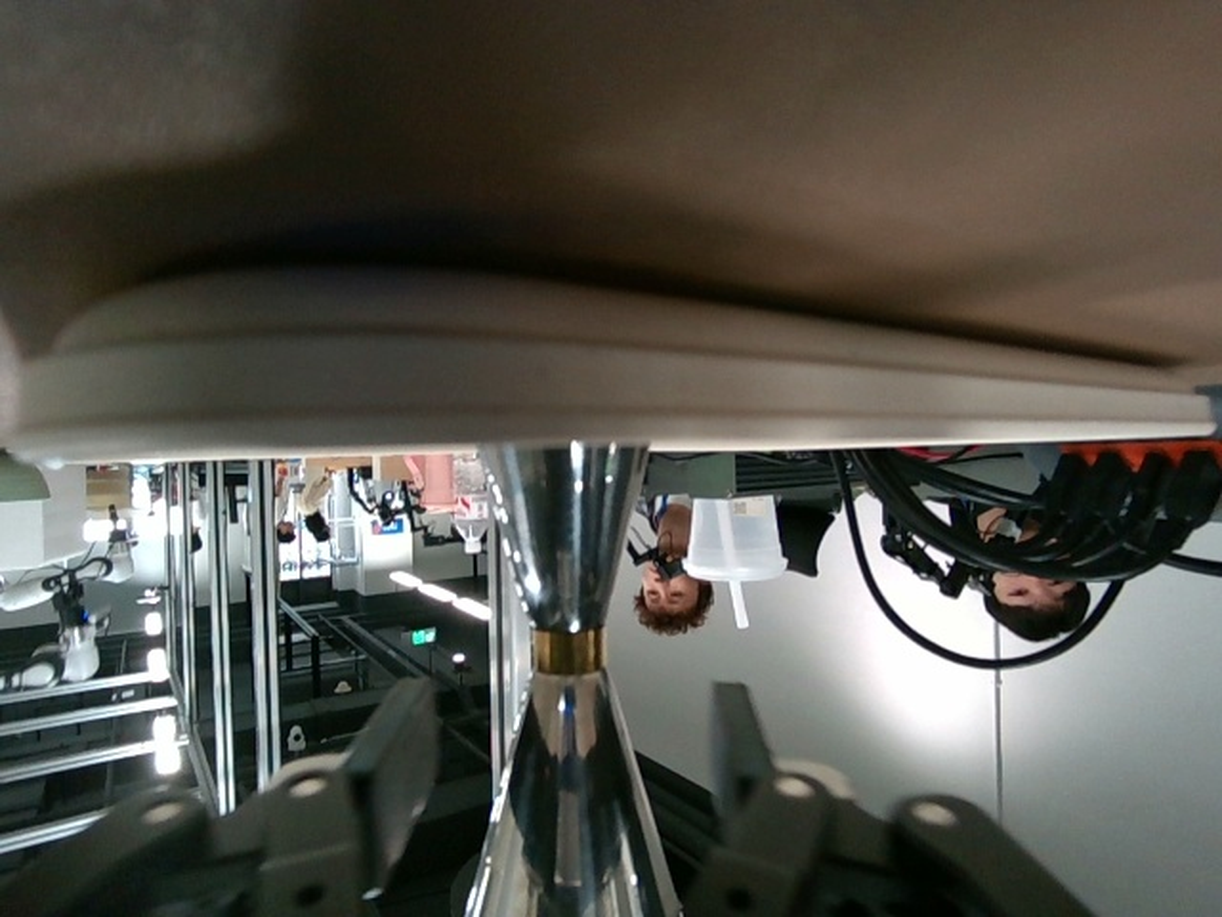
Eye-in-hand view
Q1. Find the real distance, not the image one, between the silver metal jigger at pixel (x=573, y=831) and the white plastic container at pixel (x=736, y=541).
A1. It comes to 73 cm.

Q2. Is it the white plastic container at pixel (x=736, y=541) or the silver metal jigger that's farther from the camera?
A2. I think the white plastic container.

